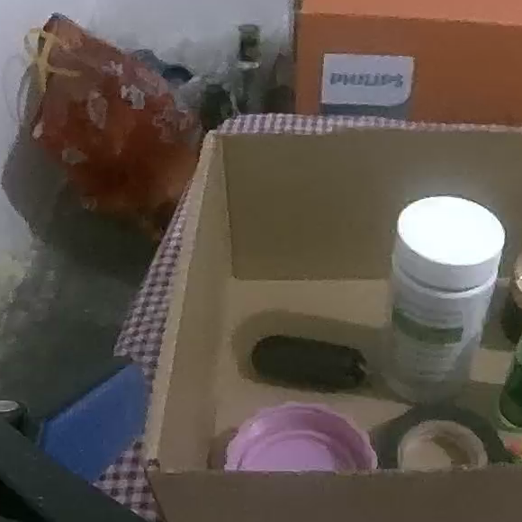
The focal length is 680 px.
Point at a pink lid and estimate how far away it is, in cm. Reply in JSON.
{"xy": [288, 438], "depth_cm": 32.1}
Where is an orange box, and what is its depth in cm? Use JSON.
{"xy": [433, 4], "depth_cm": 70.0}
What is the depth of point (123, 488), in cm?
30.4
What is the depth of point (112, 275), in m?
1.060
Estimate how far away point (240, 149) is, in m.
0.377
